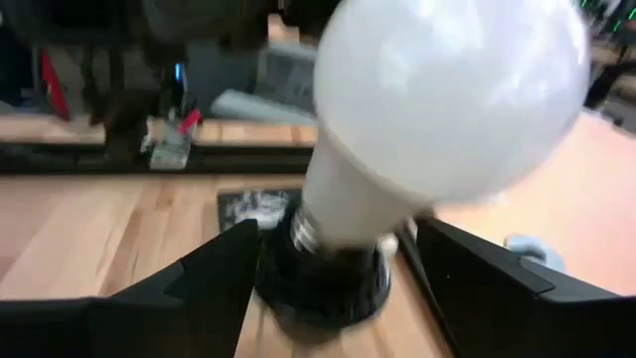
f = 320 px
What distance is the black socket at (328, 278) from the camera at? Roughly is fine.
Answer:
approx. 11 cm
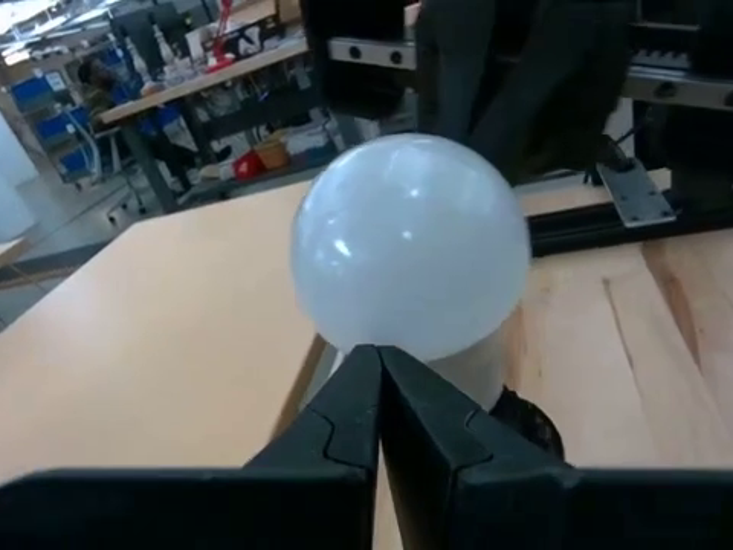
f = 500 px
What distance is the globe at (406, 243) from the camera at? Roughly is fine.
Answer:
approx. 12 cm
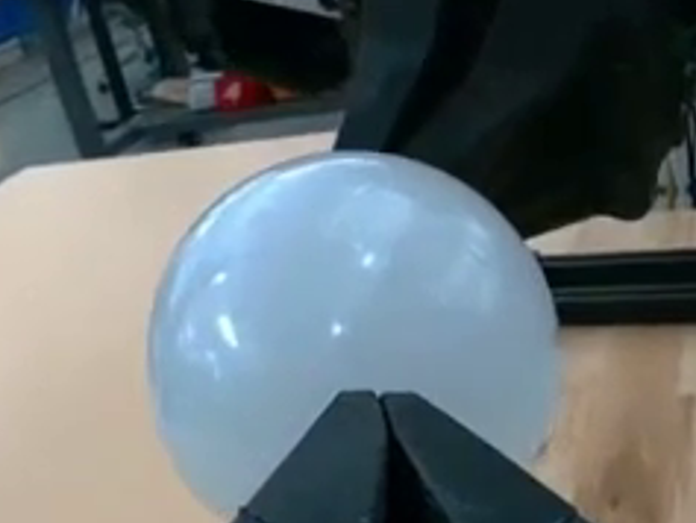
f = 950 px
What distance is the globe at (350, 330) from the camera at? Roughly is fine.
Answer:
approx. 13 cm
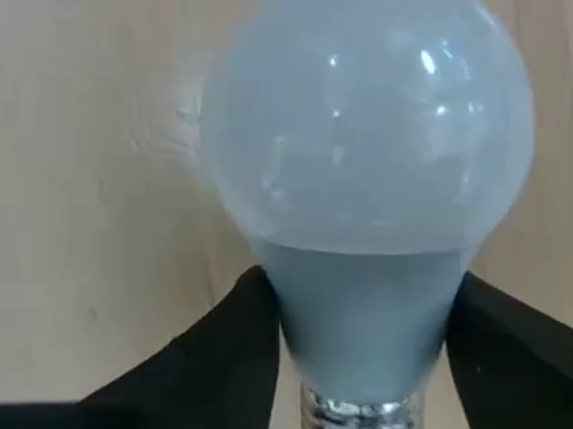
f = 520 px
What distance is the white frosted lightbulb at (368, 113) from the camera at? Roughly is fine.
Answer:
approx. 9 cm
